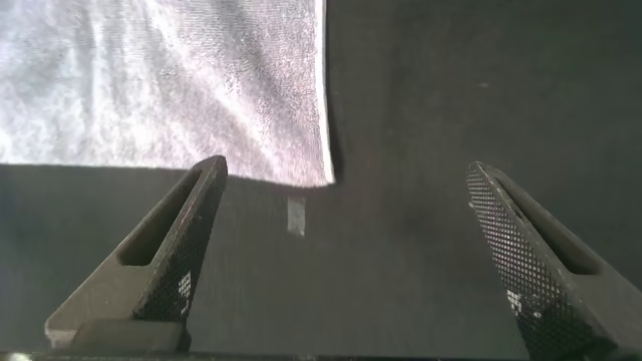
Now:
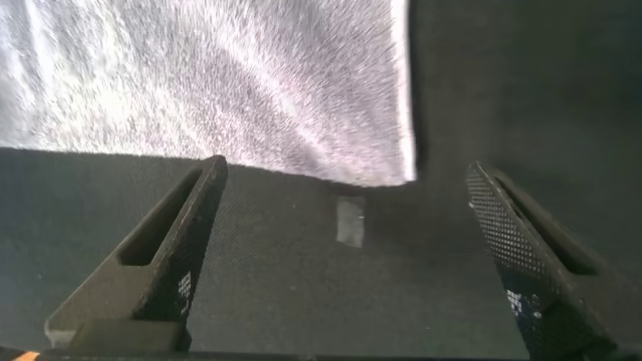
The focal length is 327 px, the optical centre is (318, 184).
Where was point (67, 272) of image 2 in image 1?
[75, 268]
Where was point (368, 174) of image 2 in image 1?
[304, 178]
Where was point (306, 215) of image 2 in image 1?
[266, 211]
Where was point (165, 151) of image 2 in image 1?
[170, 165]
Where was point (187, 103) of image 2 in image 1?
[190, 132]
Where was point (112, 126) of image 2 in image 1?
[135, 148]
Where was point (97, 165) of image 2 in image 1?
[118, 177]
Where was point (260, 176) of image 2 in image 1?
[236, 181]
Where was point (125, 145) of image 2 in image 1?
[142, 161]
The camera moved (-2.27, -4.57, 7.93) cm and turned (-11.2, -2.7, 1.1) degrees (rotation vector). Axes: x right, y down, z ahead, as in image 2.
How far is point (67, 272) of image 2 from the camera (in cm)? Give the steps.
Match in image 1: (75, 268)
Lens distortion: small
With the camera's turn undone = (75, 268) rotated by (11.2, 2.7, -1.1) degrees = (106, 205)
Shift in y = 205 - 272 = -67 px
Pixels from centre = 205 - 184 = 21 px
Depth = (focal length · move down - pixels from centre · move ahead) / shift = (327 · (-4.57) - 21 · 7.93) / (-67) = (-1494.39 - 166.53) / (-67) = -1660.92 / (-67) = 24.8 cm
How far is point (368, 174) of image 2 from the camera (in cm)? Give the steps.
Match in image 1: (304, 178)
Lens distortion: small
With the camera's turn undone = (304, 178) rotated by (11.2, 2.7, -1.1) degrees = (319, 113)
Shift in y = 113 - 174 = -61 px
Pixels from centre = 113 - 184 = -71 px
Depth = (focal length · move down - pixels from centre · move ahead) / shift = (327 · (-4.57) - (-71) · 7.93) / (-61) = (-1494.39 - (-563.03)) / (-61) = -931.36 / (-61) = 15.3 cm
